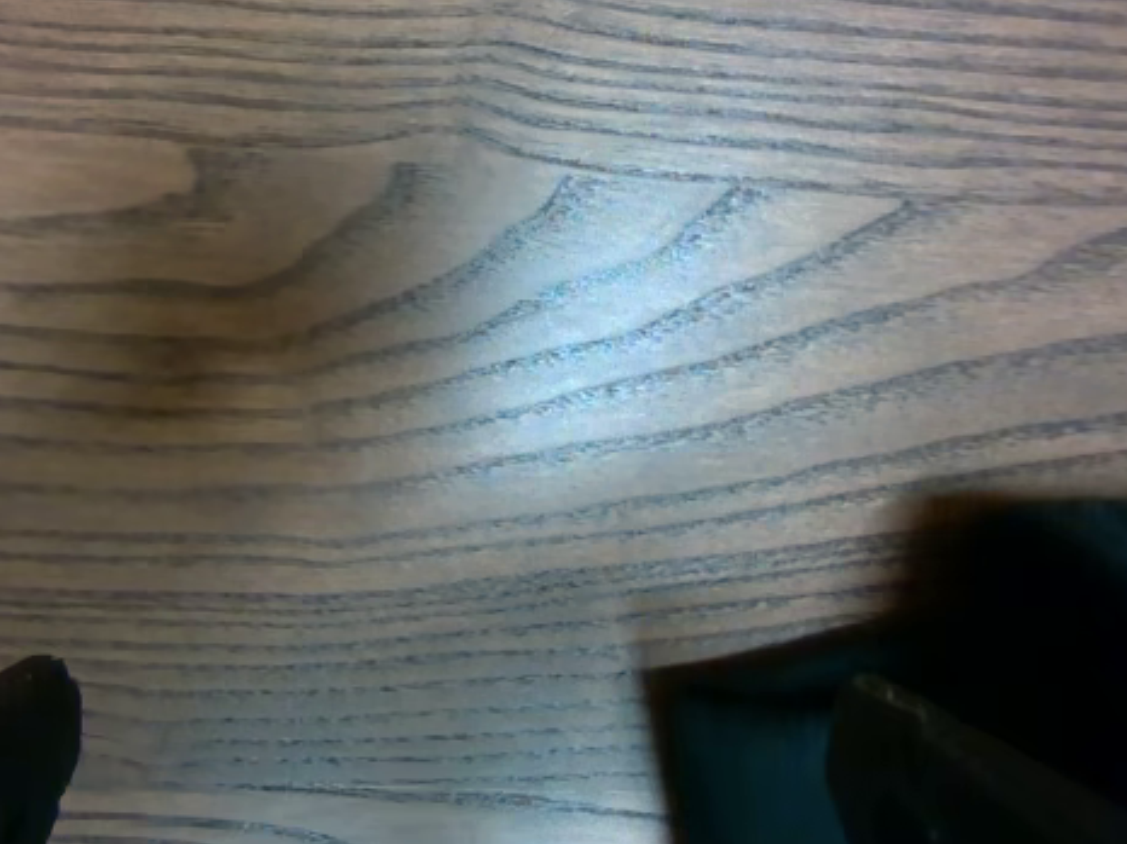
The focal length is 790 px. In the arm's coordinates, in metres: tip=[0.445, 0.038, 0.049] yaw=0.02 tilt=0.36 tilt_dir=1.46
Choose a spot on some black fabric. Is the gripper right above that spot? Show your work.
Black fabric: at (1067, 651)
Going straight down, the gripper lands at: (440, 573)
Offset right in the image: about 0.126 m
Offset up in the image: about -0.017 m
Image right, in the arm's axes = (cos(yaw), sin(yaw)) = (cos(0.02), sin(0.02)) = (1.000, 0.020)
Image up, in the arm's axes = (-sin(yaw), cos(yaw)) = (-0.020, 1.000)
Move = offset right * image right + offset up * image up = 0.126 * (1.000, 0.020) + (-0.017) * (-0.020, 1.000) = (0.126, -0.014) m
New position = tip + move = (0.445, 0.038) + (0.126, -0.014) = (0.571, 0.024) m
Distance to move = sqrt(0.126^2 + (-0.014)^2) = 0.127 m
Lined up (within 0.02 m)? 0.127 >= 0.02, so no
